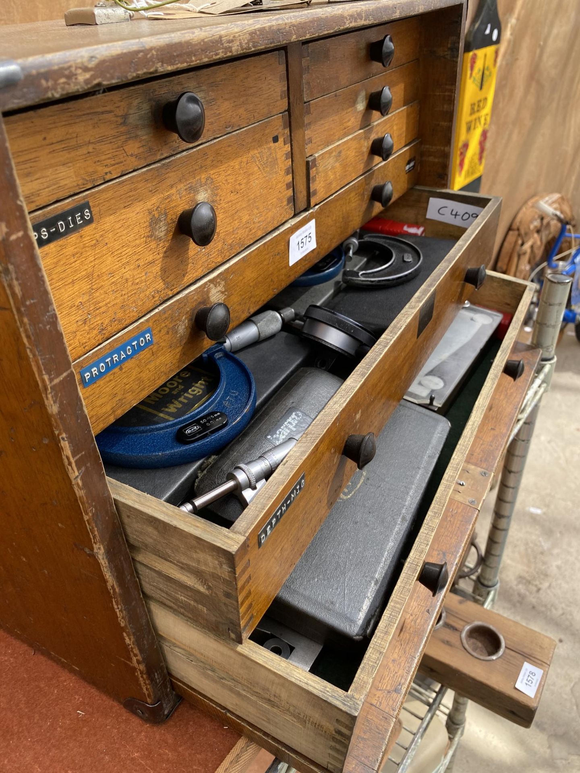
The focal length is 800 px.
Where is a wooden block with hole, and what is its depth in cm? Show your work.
Pixel: (486, 670)
Endpoints: (440, 627), (541, 693)
Apparent size = sqrt((541 - 440)**2 + (693 - 627)**2) = 121 px
True size ~ 12.4 cm
Distance = focal length * true size / apparent size = 800 * 12.4 / 121 = 82.0 cm
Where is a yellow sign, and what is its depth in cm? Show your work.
Pixel: (474, 114)
Endpoints: (462, 187), (483, 48)
Apparent size = sqrt((483 - 462)**2 + (187 - 48)**2) = 141 px
True size ~ 20.5 cm
Distance = focal length * true size / apparent size = 800 * 20.5 / 141 = 116.3 cm
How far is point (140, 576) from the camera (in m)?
0.534
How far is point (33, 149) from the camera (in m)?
0.437
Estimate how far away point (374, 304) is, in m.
0.740
